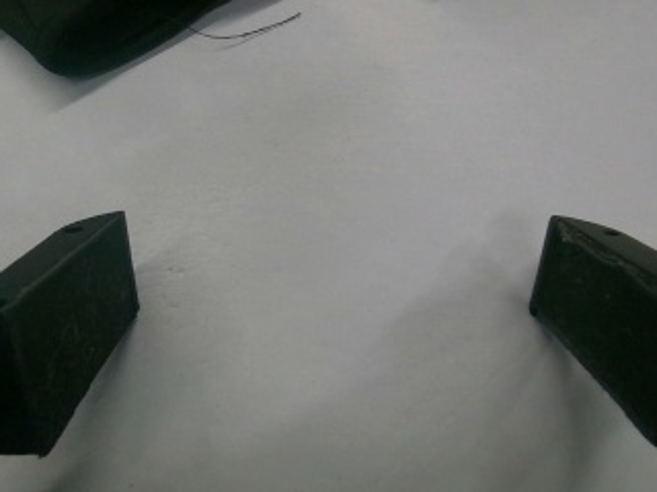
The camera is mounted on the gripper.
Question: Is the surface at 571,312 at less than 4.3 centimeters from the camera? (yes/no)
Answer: no

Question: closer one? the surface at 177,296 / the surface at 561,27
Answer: surface at 177,296

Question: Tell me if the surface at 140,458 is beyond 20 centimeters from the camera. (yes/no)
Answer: no

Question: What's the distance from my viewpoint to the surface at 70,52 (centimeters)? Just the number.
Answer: 11.4

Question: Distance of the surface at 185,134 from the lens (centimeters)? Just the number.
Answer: 11.8

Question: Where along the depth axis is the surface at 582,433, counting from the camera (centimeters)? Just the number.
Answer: 9.4

